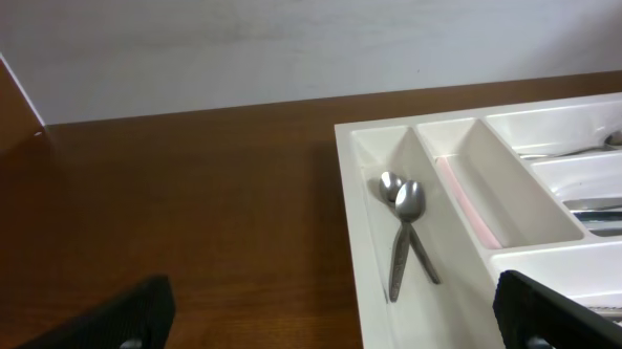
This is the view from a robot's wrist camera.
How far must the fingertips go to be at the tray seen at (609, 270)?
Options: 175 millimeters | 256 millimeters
256 millimeters
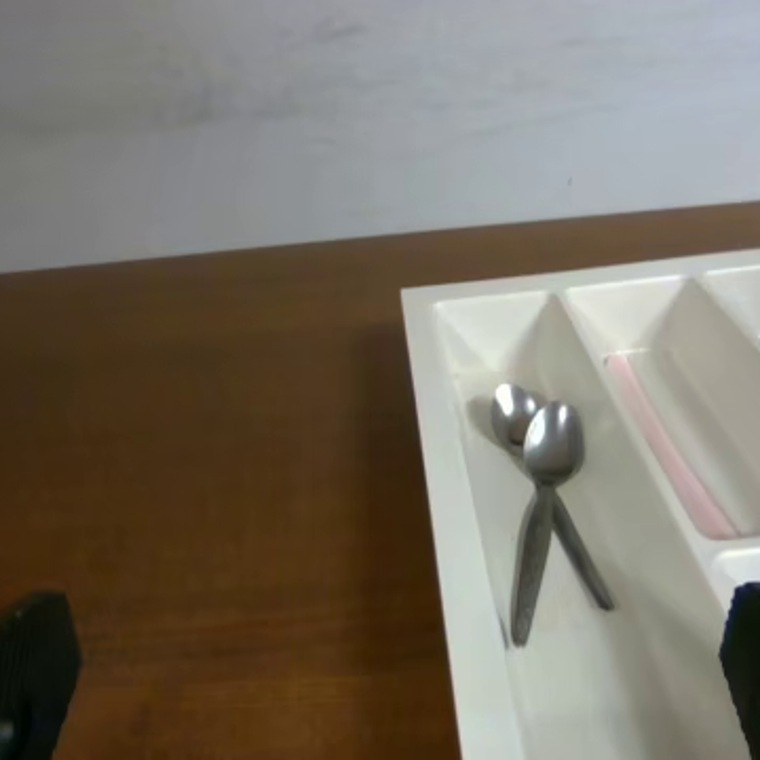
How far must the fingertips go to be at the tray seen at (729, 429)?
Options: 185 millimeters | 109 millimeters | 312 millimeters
312 millimeters
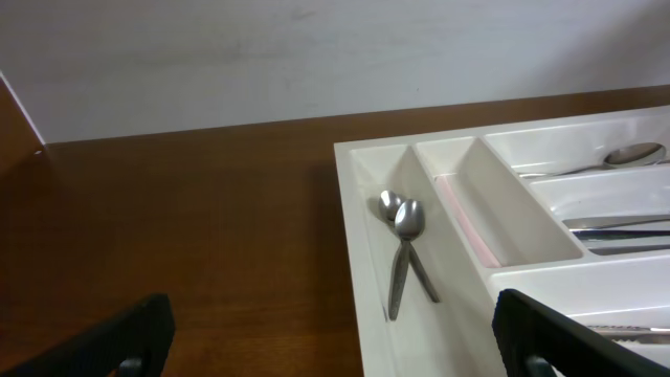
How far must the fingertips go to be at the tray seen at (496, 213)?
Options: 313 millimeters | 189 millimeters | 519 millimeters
313 millimeters
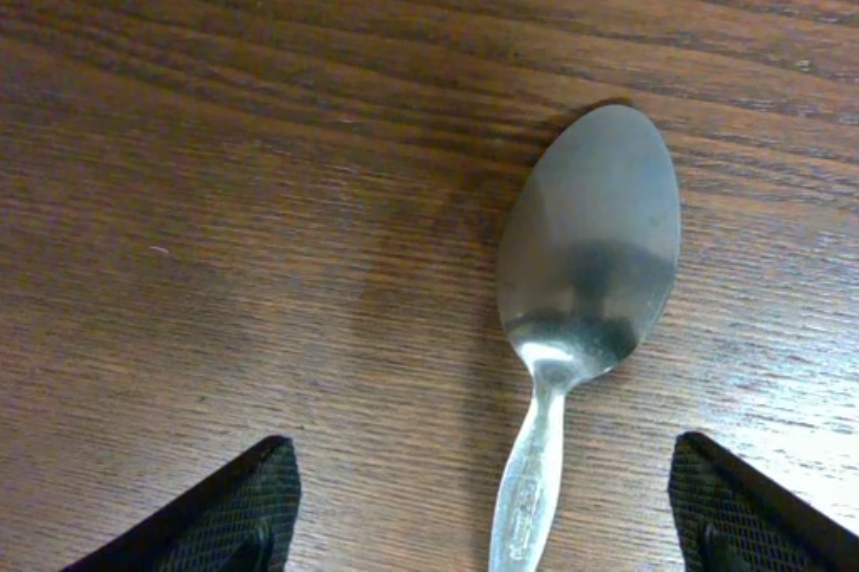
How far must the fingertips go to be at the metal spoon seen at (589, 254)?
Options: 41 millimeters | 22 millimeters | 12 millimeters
41 millimeters
